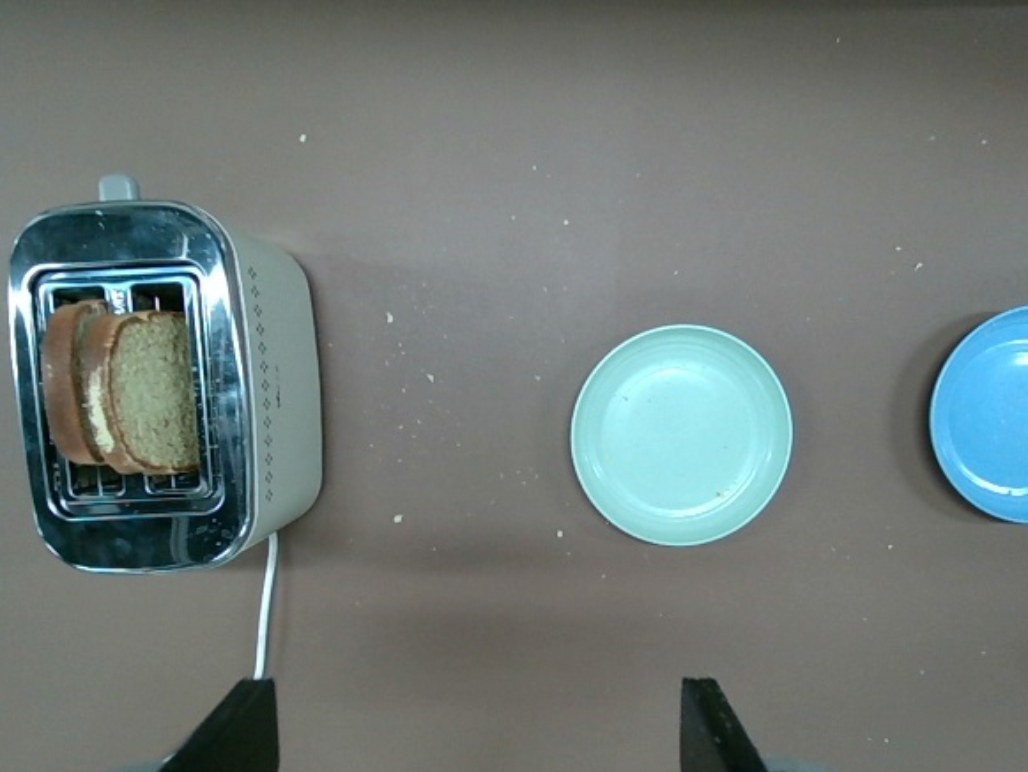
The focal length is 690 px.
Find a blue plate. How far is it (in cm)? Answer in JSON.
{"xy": [1007, 402], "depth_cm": 62.5}
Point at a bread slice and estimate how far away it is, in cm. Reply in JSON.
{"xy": [135, 353], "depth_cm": 42.6}
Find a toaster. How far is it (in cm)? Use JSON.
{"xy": [126, 252], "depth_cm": 44.2}
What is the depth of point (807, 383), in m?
0.63
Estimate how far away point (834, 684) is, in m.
0.66
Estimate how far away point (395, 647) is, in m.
0.65
